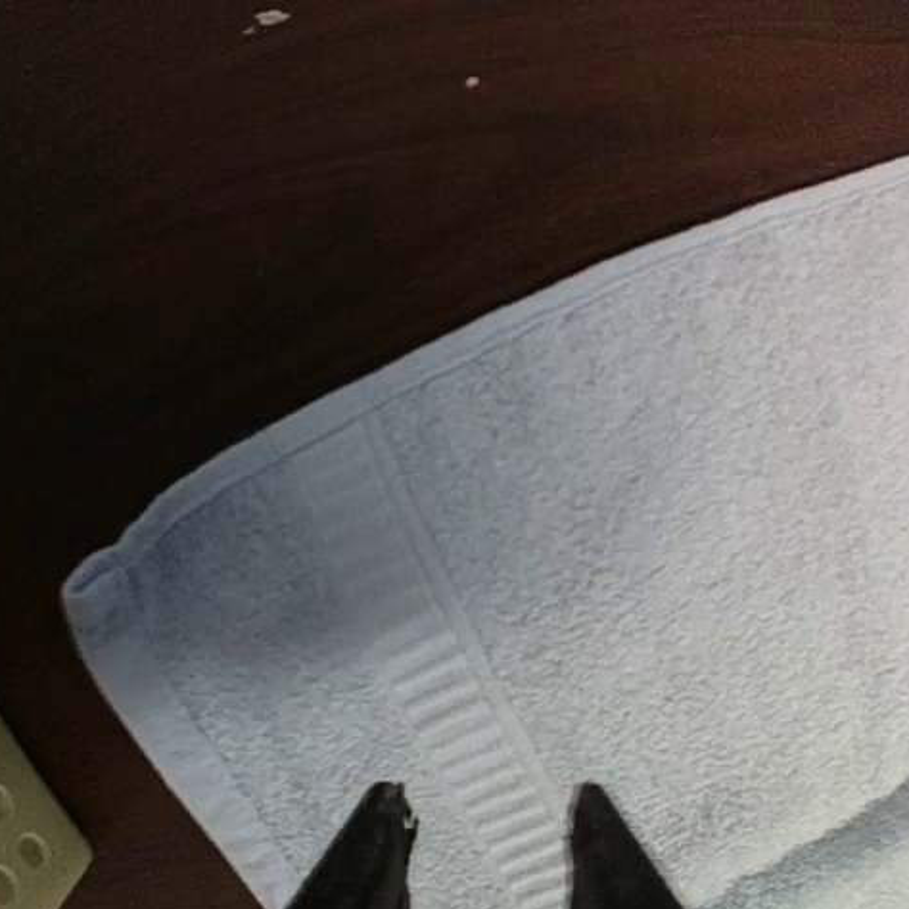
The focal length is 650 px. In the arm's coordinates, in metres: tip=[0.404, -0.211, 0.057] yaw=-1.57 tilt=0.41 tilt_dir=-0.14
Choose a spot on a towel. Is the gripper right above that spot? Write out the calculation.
Towel: at (706, 536)
Where the gripper would land: (476, 712)
Offset right in the picture ≈ 0.052 m
Offset up in the picture ≈ 0.040 m
Picture right, in the arm's axes = (cos(yaw), sin(yaw)) = (cos(-1.57), sin(-1.57)) = (0.001, -1.000)
Picture up, in the arm's axes = (-sin(yaw), cos(yaw)) = (1.000, 0.001)
Move = offset right * picture right + offset up * picture up = 0.052 * (0.001, -1.000) + 0.040 * (1.000, 0.001) = (0.040, -0.052) m
Target = tip + move = (0.404, -0.211) + (0.040, -0.052) = (0.444, -0.263) m
Distance to move = sqrt(0.040^2 + (-0.052)^2) = 0.066 m
Lined up (within 0.02 m)? 0.066 >= 0.02, so no
